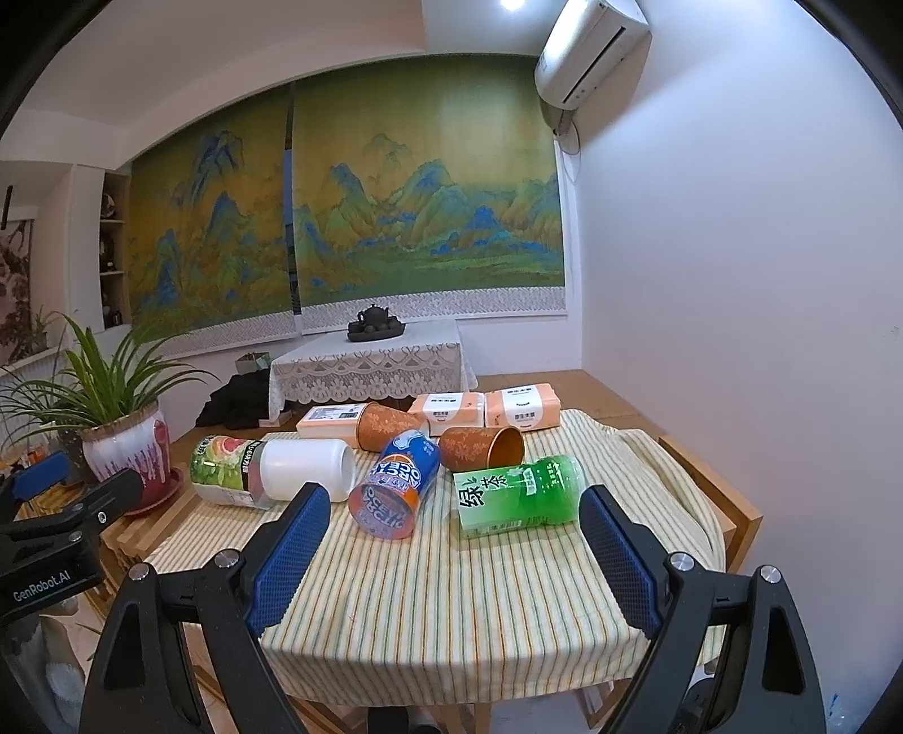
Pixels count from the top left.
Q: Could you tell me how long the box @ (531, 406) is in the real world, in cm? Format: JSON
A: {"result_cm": 11.3}
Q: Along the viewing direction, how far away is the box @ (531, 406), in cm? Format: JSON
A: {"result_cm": 50.4}
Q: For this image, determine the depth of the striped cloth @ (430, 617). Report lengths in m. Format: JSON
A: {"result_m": 0.224}
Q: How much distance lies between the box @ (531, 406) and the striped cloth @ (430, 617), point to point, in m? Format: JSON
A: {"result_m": 0.343}
